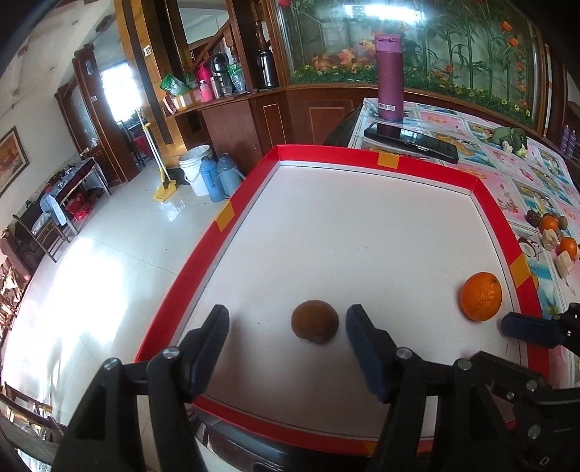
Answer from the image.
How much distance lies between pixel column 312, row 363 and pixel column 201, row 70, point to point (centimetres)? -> about 199.6 centimetres
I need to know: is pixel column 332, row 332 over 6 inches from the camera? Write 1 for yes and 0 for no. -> 0
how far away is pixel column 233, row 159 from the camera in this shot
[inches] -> about 56.5 inches
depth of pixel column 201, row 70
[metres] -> about 1.245 metres
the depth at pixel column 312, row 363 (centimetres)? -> about 11.2 centimetres
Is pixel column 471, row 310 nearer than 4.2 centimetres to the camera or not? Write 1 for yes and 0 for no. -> 0
